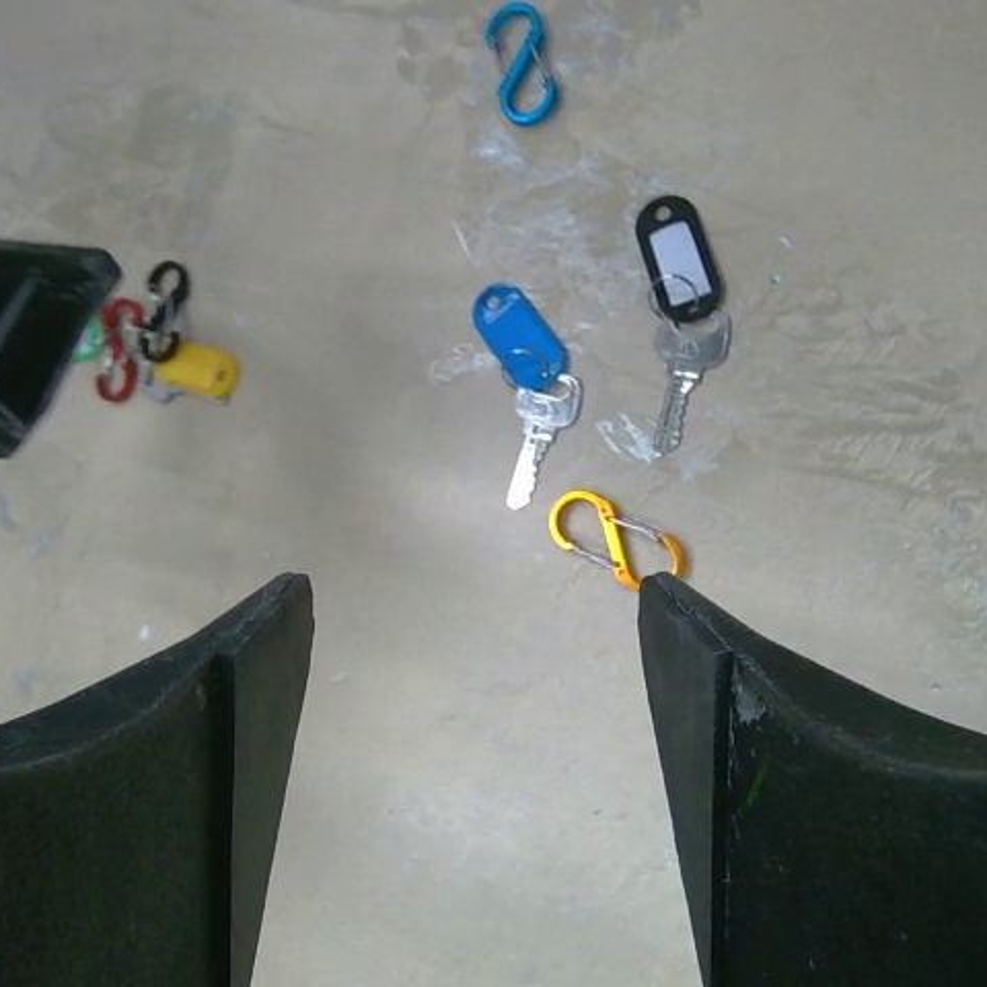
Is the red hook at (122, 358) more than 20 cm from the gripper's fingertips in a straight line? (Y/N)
Y
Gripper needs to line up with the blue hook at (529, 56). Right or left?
right
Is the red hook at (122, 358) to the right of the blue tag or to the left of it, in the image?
left
